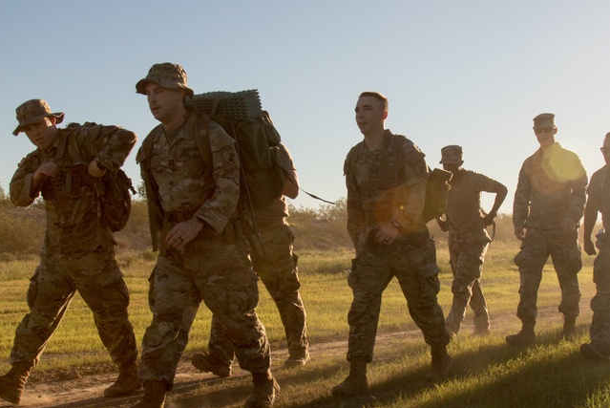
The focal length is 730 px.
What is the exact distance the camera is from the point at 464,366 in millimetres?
7183

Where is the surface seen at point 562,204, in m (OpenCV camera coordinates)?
(3.22, 0.00, 8.86)

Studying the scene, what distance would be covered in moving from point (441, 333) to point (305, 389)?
136cm

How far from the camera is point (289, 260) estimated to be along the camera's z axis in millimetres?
7815

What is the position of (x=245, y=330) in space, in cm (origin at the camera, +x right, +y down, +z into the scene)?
(-46, 99, 578)

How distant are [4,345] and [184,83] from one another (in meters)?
5.76

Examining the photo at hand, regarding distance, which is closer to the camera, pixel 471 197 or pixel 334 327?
pixel 471 197

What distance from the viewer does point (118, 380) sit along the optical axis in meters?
6.97

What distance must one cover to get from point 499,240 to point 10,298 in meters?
57.5

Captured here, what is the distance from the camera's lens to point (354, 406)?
573 centimetres

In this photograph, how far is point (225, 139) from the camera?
5.61 metres

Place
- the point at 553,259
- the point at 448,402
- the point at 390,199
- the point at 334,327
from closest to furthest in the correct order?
the point at 448,402
the point at 390,199
the point at 553,259
the point at 334,327

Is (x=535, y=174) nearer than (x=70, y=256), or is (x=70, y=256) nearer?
(x=70, y=256)

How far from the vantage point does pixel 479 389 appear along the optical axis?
18.6 ft

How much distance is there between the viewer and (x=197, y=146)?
5.63m

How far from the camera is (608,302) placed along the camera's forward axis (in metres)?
7.06

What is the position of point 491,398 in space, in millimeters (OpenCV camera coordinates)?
(1343, 1408, 5145)

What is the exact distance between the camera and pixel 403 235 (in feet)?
21.4

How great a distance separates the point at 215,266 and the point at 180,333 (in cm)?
60

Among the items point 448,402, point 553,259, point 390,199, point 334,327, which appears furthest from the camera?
point 334,327

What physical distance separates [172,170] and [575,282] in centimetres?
585

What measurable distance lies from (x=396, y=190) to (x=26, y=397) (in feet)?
13.4

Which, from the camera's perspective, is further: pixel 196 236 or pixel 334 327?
pixel 334 327
